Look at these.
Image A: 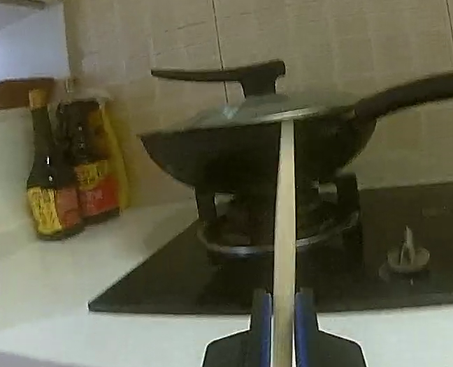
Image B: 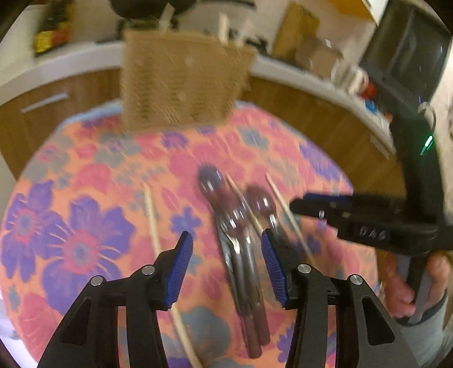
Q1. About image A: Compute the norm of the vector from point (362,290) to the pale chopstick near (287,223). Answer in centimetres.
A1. Approx. 22.8 centimetres

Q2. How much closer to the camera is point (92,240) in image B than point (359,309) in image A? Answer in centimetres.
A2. 19.3 centimetres

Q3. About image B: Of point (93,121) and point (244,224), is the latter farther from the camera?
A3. No

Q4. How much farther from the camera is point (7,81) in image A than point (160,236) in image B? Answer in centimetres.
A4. 62.4 centimetres

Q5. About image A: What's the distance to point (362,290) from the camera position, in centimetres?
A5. Approx. 34.7 centimetres

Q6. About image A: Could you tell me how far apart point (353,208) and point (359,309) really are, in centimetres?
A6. Approx. 24.1 centimetres

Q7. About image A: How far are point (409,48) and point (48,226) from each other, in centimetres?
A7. Approx. 73.3 centimetres

